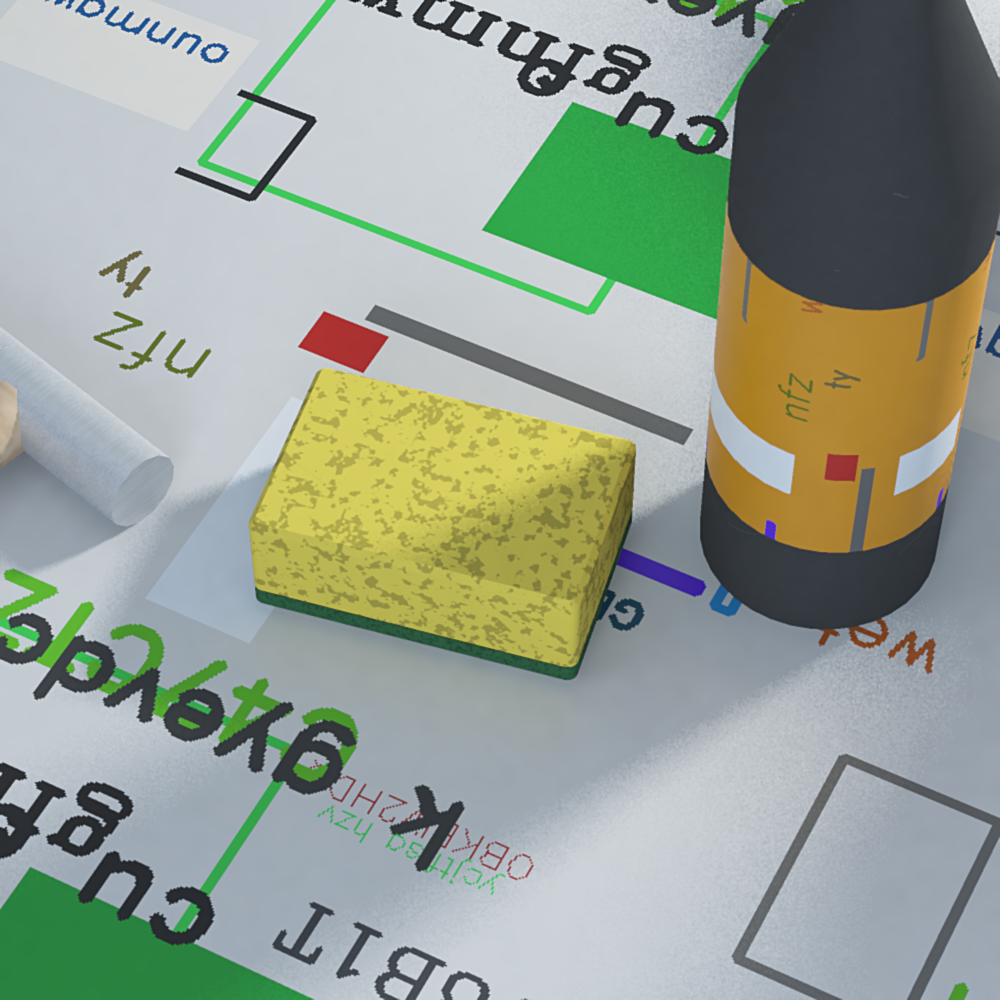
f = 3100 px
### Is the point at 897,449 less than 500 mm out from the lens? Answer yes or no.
No.

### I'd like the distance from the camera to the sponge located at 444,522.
Roughly 943 mm.

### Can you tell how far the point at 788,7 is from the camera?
Roughly 1141 mm.

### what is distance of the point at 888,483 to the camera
Roughly 913 mm.

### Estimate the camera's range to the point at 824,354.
Roughly 866 mm.

